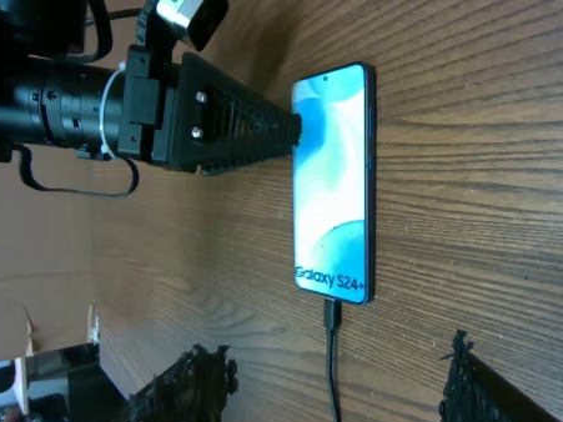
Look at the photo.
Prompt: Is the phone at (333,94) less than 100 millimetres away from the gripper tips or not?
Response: no

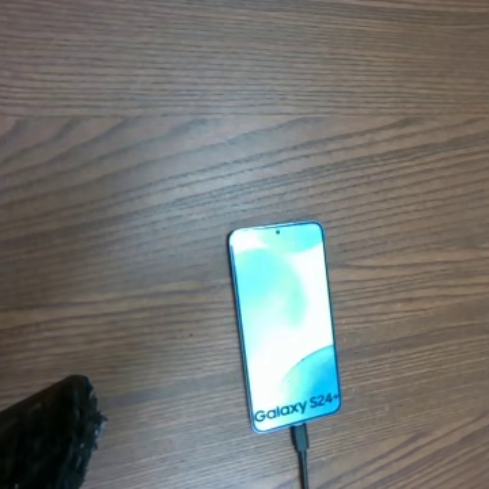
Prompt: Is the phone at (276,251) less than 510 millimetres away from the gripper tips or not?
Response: yes

